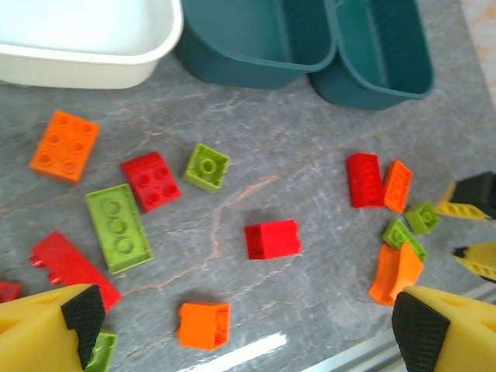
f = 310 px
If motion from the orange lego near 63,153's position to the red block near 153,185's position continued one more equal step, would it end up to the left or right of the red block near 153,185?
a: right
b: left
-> a: right
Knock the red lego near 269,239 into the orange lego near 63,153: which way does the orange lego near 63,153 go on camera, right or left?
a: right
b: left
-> b: left
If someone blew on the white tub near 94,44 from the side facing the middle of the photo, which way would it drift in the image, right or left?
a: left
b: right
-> a: left
